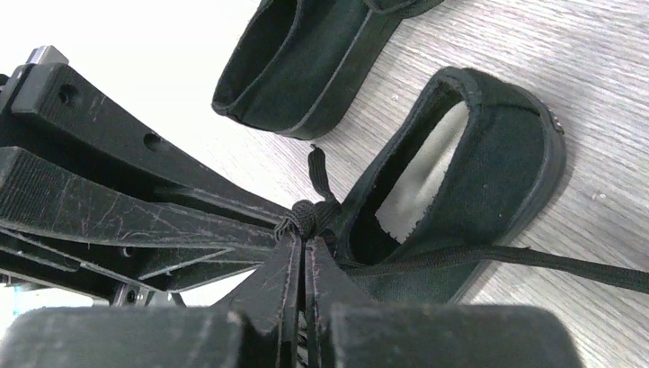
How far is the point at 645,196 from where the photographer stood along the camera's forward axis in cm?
15.5

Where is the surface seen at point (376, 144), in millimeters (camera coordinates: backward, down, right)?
(-249, -25, 33)

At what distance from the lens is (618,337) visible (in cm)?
15.8

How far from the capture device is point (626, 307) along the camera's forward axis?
15.7 cm

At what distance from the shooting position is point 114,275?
157 mm

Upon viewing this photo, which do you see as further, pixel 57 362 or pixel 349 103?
pixel 349 103

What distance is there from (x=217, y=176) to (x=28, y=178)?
0.07 metres

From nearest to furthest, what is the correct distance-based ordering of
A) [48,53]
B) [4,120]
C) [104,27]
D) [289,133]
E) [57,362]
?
1. [57,362]
2. [4,120]
3. [48,53]
4. [289,133]
5. [104,27]

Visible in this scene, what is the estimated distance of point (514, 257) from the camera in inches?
6.98

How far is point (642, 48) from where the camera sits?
159 mm

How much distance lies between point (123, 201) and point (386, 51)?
7.06 inches

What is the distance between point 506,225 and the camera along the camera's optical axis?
16.2 cm

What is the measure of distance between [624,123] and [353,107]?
14.7 cm

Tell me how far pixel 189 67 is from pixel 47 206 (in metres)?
0.35

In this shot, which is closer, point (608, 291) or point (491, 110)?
point (491, 110)

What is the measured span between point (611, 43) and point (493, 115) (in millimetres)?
76

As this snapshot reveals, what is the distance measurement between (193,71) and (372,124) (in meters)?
0.26

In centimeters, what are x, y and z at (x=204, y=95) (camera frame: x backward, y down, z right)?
(-40.8, -9.3, -12.7)

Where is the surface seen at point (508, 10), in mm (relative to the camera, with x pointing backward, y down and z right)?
(-195, -85, 90)

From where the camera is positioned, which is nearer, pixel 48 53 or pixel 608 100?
pixel 48 53

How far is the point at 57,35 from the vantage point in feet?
1.96

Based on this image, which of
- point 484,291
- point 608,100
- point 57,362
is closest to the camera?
point 57,362

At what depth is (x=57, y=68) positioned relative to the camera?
126 mm
